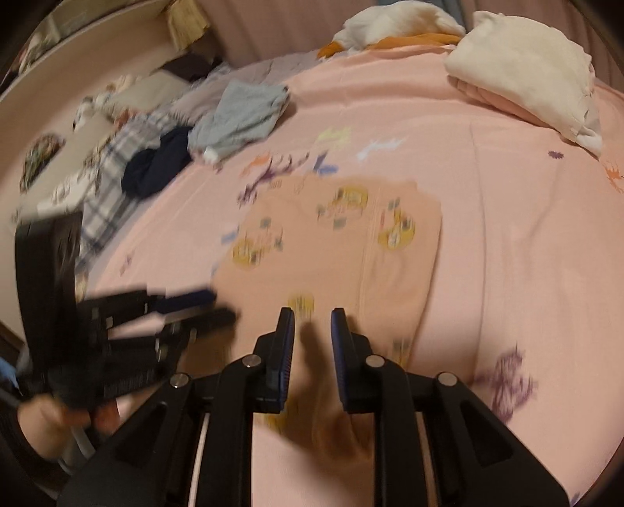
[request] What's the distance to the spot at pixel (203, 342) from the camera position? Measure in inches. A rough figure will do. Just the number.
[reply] 7
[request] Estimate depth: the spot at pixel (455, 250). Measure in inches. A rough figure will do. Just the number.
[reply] 7
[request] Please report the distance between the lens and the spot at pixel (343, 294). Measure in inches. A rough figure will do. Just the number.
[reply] 6
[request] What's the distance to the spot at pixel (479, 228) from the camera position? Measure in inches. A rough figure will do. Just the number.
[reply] 7
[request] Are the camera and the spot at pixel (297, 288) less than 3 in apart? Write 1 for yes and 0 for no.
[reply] 0
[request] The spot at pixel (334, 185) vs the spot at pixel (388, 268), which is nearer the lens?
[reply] spot at pixel (388, 268)
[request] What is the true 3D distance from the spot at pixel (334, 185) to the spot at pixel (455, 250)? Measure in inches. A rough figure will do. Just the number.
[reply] 5
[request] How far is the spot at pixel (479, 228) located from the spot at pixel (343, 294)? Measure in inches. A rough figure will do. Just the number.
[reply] 5
